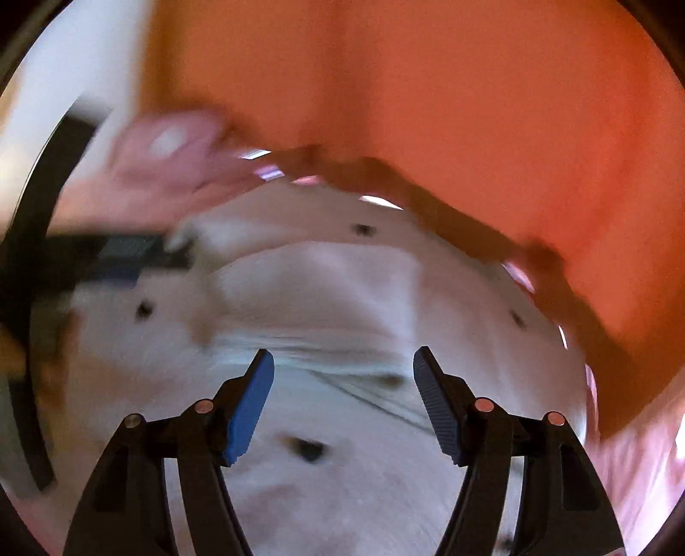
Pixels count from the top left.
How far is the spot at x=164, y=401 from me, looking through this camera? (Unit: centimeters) 13.5 cm.
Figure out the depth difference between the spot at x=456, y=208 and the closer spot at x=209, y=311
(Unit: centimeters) 14.7 cm.
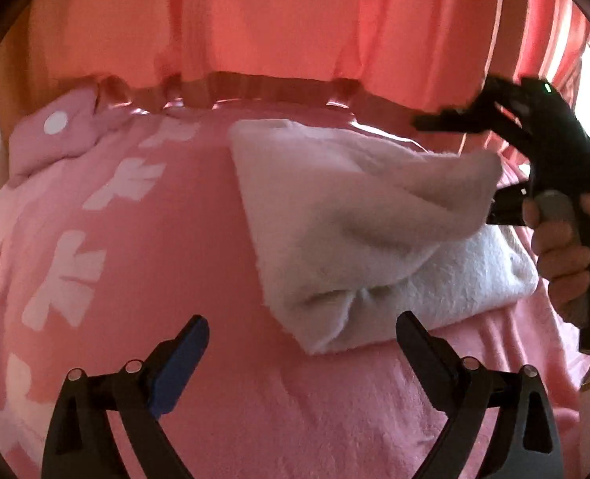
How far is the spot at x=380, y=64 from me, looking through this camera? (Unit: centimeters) 34.9 cm.
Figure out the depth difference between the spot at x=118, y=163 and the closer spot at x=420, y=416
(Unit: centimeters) 14.6 cm.
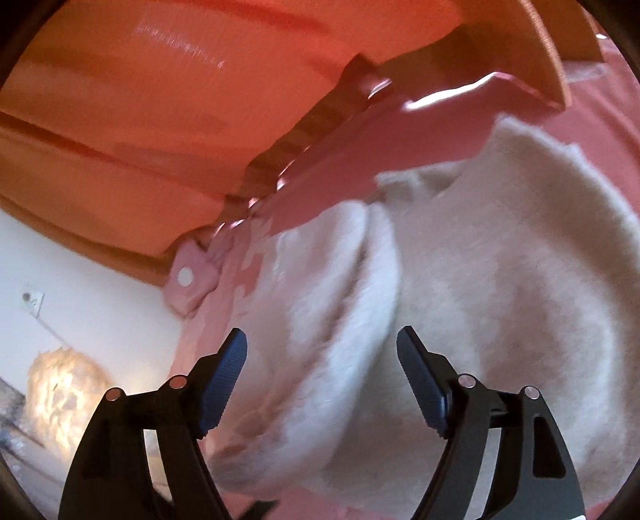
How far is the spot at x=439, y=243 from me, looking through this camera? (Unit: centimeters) 17.9 cm.
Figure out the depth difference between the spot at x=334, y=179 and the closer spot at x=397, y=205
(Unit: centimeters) 9.4 cm.
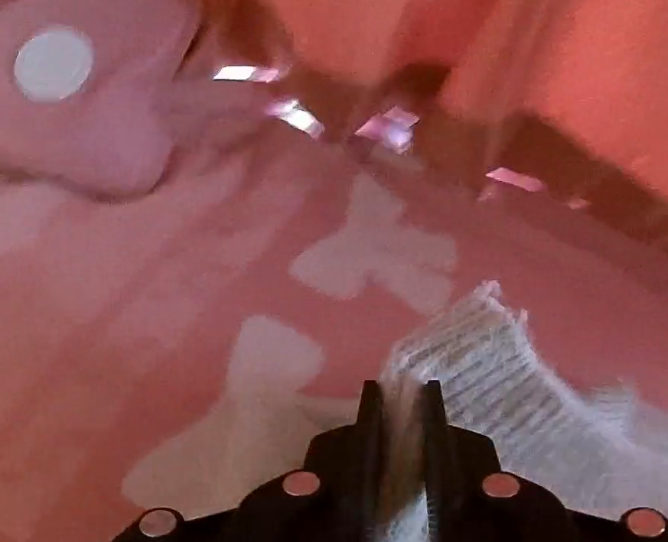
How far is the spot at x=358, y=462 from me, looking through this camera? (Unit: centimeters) 8.8 cm.
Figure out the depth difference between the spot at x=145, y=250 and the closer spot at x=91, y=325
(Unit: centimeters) 3.7 cm.
